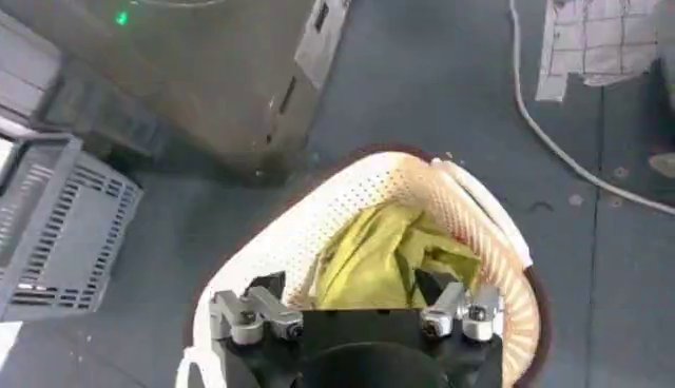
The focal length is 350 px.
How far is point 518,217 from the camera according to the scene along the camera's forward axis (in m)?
0.41

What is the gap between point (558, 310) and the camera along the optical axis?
360 millimetres

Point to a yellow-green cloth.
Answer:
[380, 254]

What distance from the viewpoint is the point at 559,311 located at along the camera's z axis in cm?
36.0
